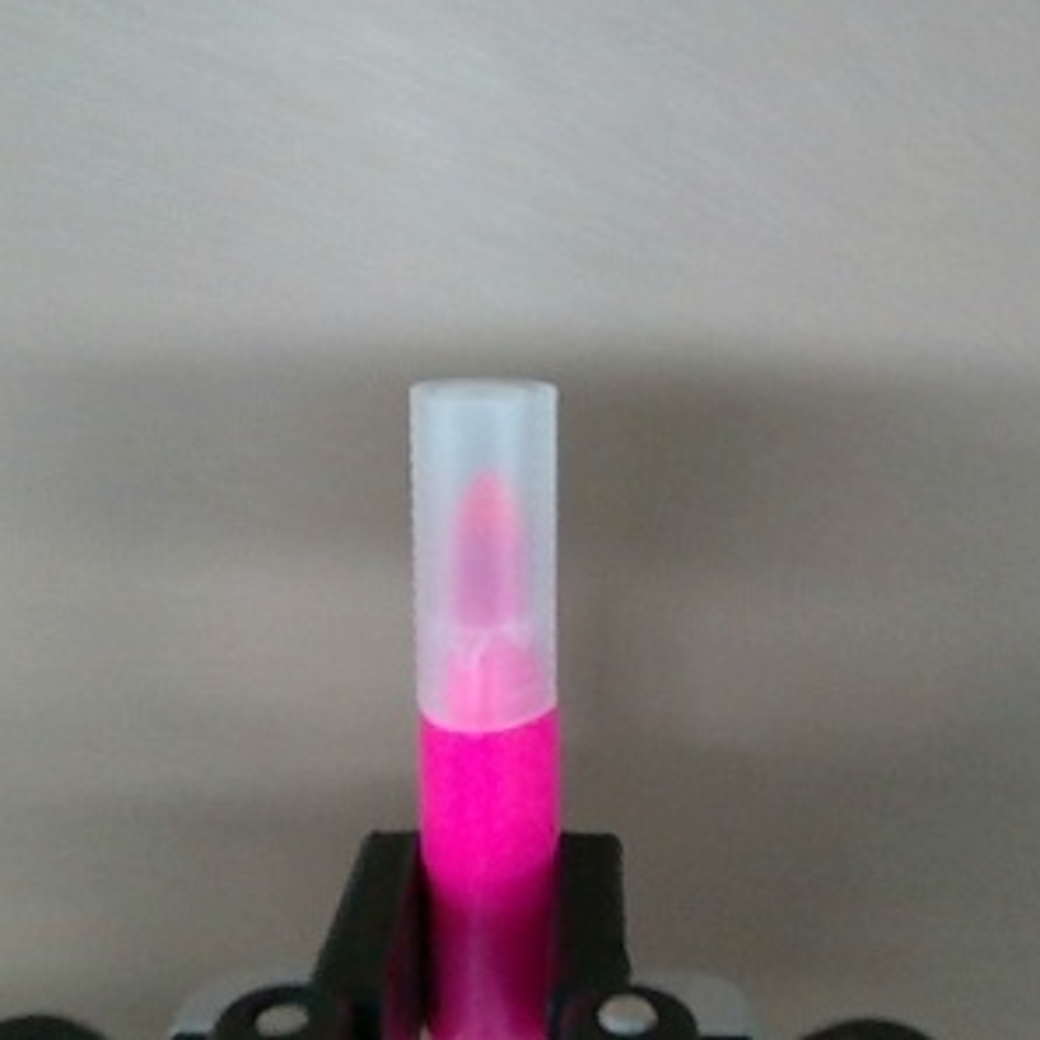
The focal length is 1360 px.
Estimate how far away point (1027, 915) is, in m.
0.220
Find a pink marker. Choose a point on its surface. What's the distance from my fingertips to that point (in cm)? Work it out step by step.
Where the fingertips would meet: pixel (485, 917), depth ~ 16.4 cm
Pink marker: pixel (484, 491), depth ~ 14.2 cm
Forward = object depth - fingertip depth = 14.2 - 16.4 = -2.2 cm
Right of the fingertips ~ 0.1 cm
Down from the fingertips ~ -5.3 cm
Total distance = sqrt(forward**2 + right**2 + down**2) = sqrt((-2.2)**2 + 0.1**2 + (-5.3)**2) = 5.7 cm
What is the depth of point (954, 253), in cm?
20.7
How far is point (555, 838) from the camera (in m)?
0.149
